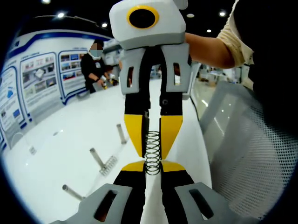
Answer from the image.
[request] does the point at (85, 94) exceed 57 cm in distance from the camera
Write 1 for yes and 0 for no.
[reply] 1
[request] How far is the point at (85, 94) away from the point at (132, 73)?
[reply] Roughly 104.6 cm
[request] What distance is there between the point at (97, 42) and the point at (140, 147)?
[reply] Roughly 173.2 cm
[request] Is it the point at (89, 101) or the point at (97, 42) that's closer to the camera?
[reply] The point at (89, 101)
[request] How far away does the point at (132, 73) sit from the point where this was shot?
[reply] Roughly 10.9 cm
[request] Is the point at (189, 88) out past 21 cm from the camera? Write 1 for yes and 0 for no.
[reply] 0
[request] How far off is the point at (137, 147) from whoever took this picture?
[reply] Roughly 9.9 cm
